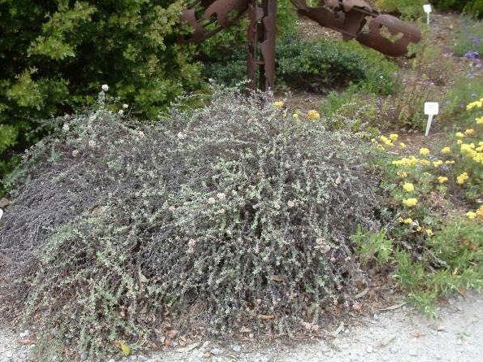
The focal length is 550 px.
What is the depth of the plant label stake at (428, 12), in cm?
536.1
